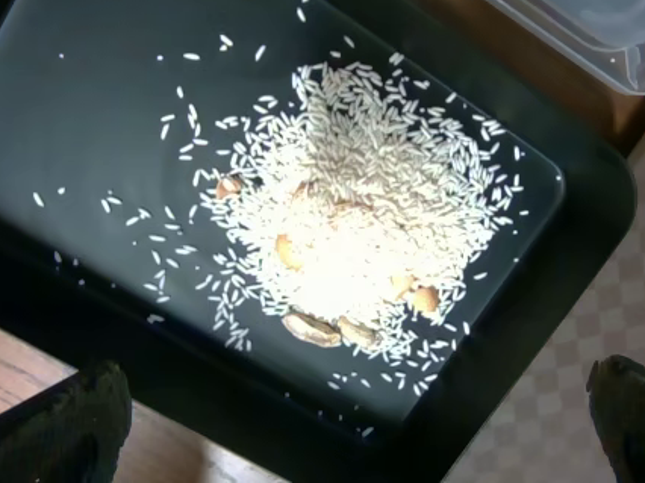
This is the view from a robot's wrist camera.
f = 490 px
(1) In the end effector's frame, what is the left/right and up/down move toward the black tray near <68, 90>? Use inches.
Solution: Left 4.8 in, then up 1.1 in
